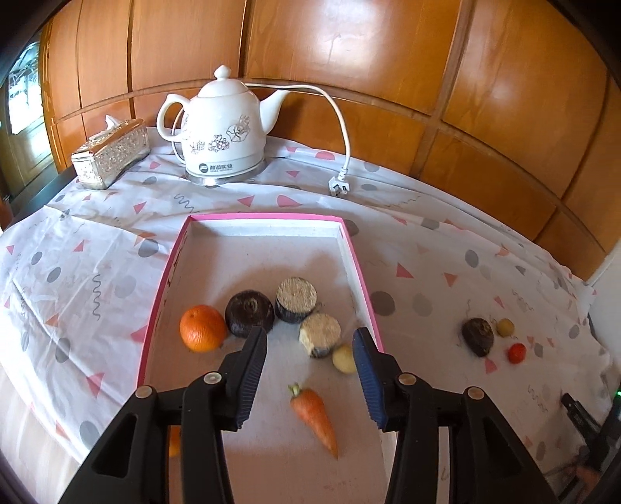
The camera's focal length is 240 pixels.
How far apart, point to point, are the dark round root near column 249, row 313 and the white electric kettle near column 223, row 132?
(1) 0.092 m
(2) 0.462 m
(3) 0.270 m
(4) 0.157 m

3

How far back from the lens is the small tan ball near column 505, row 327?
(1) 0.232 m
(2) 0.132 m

1

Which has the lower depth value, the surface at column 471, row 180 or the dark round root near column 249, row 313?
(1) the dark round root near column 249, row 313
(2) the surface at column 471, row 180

1

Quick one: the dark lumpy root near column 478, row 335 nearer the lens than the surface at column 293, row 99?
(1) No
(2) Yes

2

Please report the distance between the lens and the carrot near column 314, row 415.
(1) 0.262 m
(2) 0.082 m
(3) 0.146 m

3

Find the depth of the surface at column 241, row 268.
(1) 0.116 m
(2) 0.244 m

2

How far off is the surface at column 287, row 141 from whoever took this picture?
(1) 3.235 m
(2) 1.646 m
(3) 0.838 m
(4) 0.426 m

4

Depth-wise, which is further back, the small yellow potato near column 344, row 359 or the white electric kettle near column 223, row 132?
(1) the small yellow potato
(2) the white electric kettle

2

